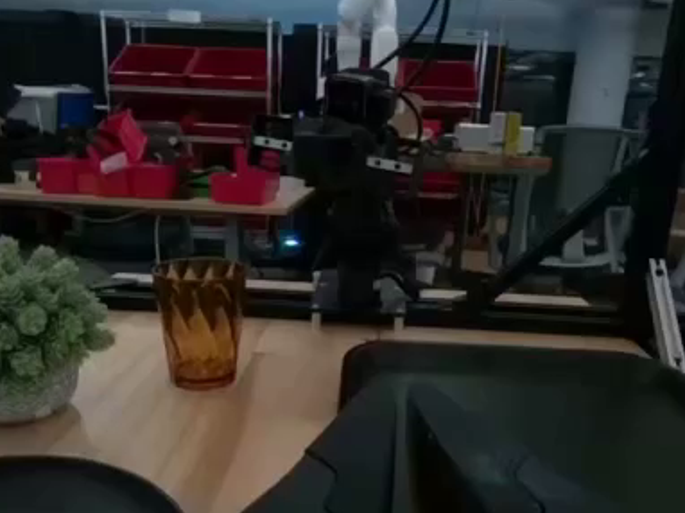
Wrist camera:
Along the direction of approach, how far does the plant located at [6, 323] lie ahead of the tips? Roughly 29.9 centimeters.
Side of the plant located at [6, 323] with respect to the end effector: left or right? Left, no doubt.
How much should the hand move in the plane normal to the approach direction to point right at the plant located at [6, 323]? Move the gripper 26.9 centimeters left and 9.6 centimeters down.
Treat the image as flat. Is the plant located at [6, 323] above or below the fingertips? In the image, the plant located at [6, 323] is above the fingertips.
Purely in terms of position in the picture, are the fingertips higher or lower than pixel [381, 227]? In the picture, the fingertips appear lower than pixel [381, 227].
